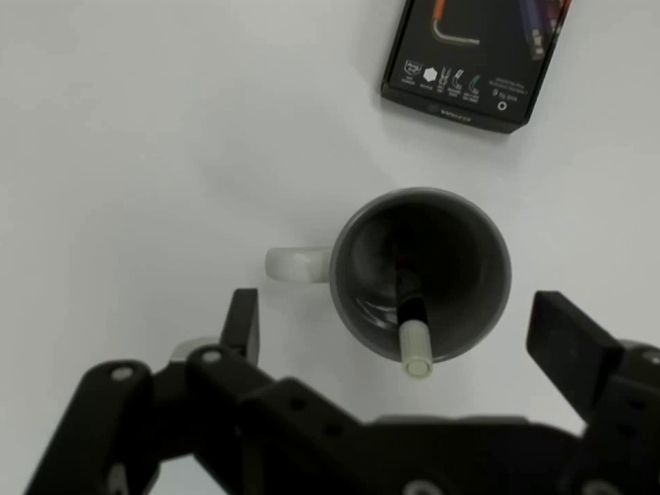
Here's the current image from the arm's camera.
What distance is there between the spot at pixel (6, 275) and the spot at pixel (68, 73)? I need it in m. 0.162 m
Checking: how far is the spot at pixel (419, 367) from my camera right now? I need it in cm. 22.6 cm
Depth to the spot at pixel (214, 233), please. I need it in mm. 372 mm
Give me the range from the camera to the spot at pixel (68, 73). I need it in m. 0.366 m
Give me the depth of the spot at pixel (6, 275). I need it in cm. 38.0 cm
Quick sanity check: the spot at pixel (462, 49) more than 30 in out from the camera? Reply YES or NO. NO
